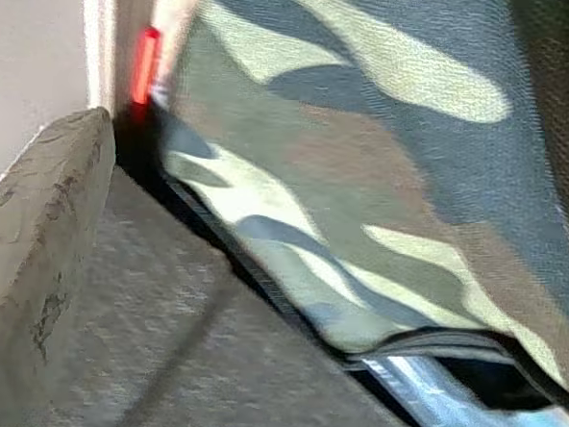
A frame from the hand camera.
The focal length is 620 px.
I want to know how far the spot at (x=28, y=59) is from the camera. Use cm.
51.1
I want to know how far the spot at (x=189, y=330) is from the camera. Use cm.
72.5
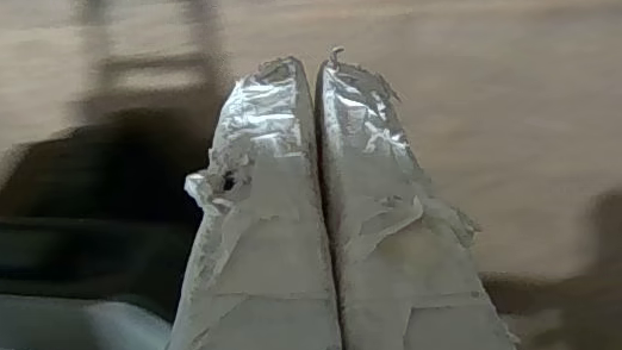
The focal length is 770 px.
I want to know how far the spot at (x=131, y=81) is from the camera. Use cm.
66.1
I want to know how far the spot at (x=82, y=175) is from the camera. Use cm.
60.2
